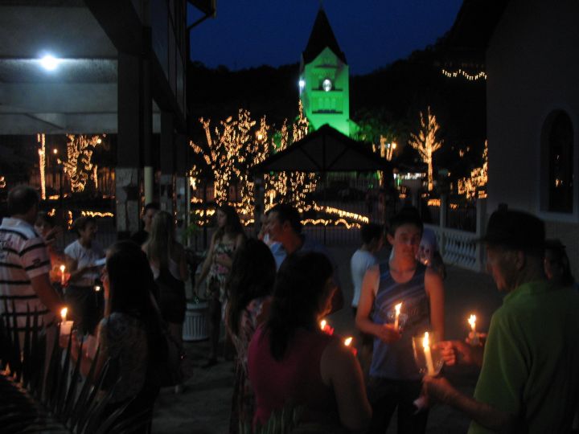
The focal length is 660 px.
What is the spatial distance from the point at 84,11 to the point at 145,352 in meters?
6.45

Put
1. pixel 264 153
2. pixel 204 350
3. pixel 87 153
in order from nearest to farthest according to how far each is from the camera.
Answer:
pixel 204 350, pixel 264 153, pixel 87 153

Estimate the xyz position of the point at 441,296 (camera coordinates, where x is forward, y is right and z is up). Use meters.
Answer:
(4.26, 0.99, -0.52)

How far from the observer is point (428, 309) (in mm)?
4281

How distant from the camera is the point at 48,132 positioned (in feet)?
64.4

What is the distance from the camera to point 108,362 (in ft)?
7.38

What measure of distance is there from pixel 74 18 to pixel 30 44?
1.53 meters

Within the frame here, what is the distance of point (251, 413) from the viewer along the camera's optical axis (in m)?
3.59

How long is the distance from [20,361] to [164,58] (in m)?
11.0

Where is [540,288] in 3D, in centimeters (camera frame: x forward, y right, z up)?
(237, 91, -26)

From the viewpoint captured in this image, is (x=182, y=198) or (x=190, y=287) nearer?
(x=190, y=287)

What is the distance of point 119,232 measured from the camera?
9383 mm

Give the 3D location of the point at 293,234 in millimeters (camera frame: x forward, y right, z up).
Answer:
(5516, 37, -145)

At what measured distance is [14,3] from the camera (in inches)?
319

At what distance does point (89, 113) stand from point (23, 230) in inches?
525

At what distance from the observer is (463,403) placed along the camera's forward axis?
7.93 ft

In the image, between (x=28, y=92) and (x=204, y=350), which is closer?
(x=204, y=350)

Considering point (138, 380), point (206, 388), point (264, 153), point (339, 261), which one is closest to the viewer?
point (138, 380)

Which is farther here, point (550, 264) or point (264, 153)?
point (264, 153)

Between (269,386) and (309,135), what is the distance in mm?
14479

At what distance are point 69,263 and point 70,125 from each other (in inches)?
508

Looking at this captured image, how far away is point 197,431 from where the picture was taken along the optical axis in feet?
19.4

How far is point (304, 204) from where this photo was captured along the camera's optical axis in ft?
89.4
